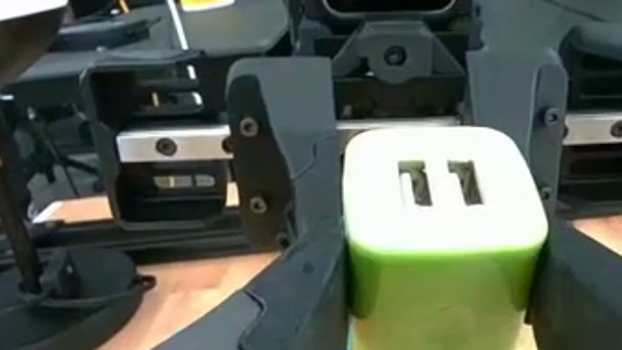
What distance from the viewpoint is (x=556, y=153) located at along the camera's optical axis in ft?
0.539

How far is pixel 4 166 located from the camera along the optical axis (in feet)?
1.663

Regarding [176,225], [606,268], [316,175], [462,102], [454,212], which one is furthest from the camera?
[176,225]

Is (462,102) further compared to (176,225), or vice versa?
(176,225)

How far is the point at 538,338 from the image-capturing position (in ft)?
0.316

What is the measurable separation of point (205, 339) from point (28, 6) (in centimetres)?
43.2

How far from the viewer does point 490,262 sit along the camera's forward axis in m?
0.095

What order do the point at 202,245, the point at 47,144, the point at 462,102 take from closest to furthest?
the point at 462,102 < the point at 202,245 < the point at 47,144

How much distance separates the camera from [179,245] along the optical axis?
0.614m

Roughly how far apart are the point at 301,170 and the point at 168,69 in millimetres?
62

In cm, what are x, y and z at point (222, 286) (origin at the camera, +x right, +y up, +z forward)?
(-7.7, -9.9, 55.8)

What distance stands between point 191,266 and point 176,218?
406 millimetres

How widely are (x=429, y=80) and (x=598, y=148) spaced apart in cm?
6.3

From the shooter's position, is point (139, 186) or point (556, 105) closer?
point (556, 105)

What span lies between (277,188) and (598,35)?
108mm

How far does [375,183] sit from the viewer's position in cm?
10.7

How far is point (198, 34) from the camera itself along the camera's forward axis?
0.983 meters

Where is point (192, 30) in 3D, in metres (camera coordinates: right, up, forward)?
(-0.195, 0.245, 1.025)

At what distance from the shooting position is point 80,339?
19.59 inches

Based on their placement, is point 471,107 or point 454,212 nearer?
point 454,212

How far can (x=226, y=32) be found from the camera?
968 millimetres

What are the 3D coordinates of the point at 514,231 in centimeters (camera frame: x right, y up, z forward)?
(3.4, -0.9, 9.6)

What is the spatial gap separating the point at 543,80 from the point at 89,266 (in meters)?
0.500
